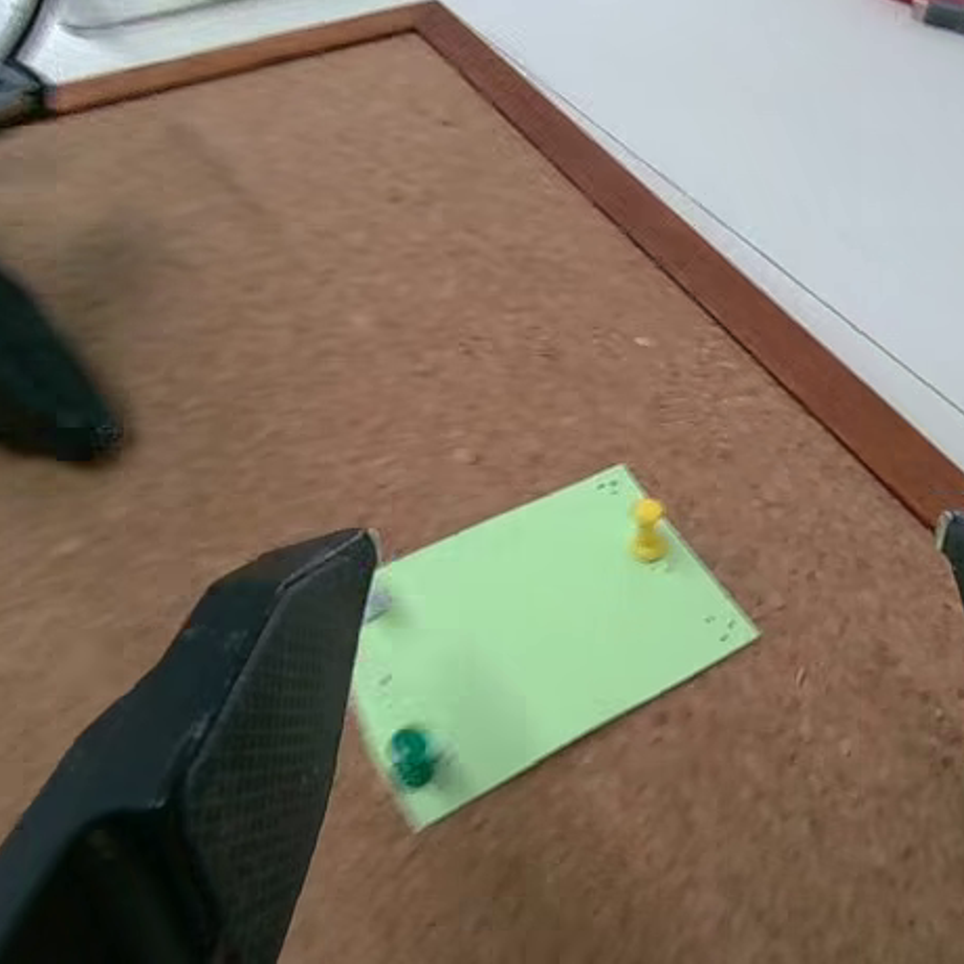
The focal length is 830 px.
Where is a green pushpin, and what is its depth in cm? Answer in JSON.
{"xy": [411, 757], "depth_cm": 14.4}
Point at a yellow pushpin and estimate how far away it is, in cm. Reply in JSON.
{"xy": [646, 531], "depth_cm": 17.1}
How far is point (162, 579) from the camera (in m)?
0.168
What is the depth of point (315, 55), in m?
0.302
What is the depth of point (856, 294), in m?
0.244
